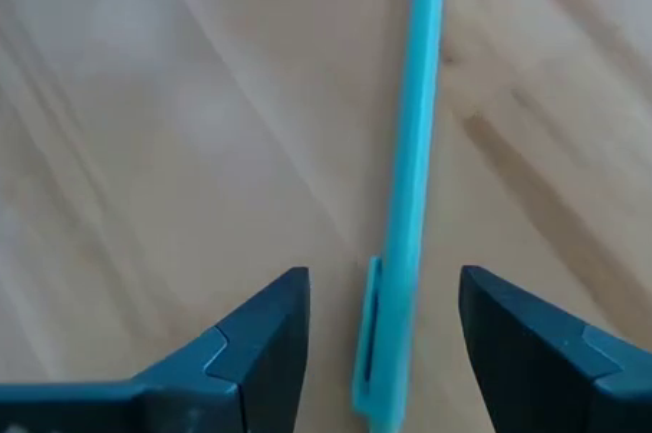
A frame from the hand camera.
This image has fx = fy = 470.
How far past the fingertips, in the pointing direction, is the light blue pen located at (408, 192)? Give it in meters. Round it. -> About 0.02 meters, forward only.
